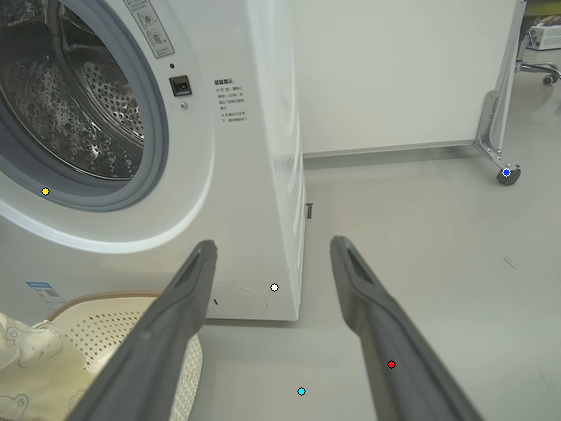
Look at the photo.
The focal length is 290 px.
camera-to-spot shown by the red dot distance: 6.5 cm
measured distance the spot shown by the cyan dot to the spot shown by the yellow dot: 51.7 cm
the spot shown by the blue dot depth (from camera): 82.3 cm
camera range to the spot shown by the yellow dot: 44.5 cm
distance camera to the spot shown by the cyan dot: 47.1 cm
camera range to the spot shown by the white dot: 49.1 cm
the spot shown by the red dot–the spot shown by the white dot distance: 43.8 cm
